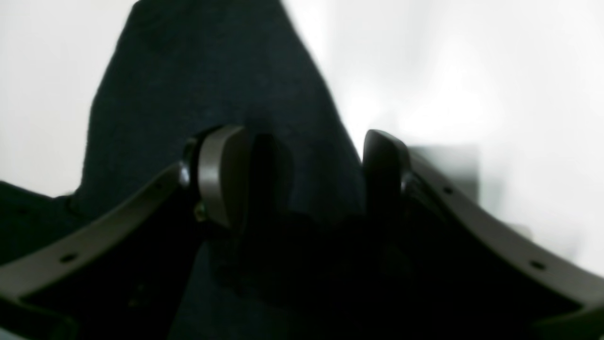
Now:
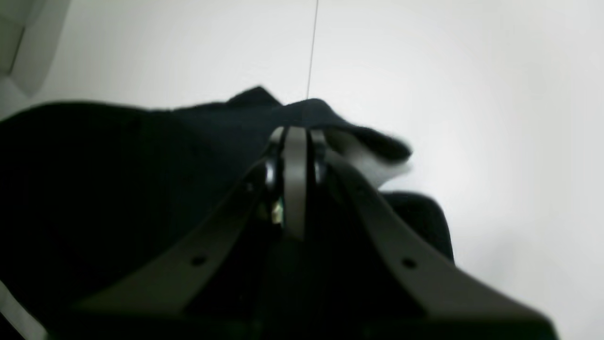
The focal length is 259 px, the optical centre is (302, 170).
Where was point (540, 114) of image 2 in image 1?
out of view
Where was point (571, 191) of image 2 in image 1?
out of view
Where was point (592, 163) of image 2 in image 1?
out of view
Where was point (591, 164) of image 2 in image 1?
out of view
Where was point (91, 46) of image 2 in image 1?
out of view
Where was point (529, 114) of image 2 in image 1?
out of view
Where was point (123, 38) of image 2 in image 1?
out of view
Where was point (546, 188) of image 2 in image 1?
out of view
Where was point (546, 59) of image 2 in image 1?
out of view
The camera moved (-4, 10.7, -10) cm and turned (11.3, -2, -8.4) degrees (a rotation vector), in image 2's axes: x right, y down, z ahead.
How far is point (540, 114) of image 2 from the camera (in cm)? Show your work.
In image 1: out of view, so can't triangulate
Estimated depth: about 17.5 cm
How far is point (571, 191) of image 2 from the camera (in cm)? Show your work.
In image 1: out of view, so can't triangulate
Estimated depth: about 16.4 cm
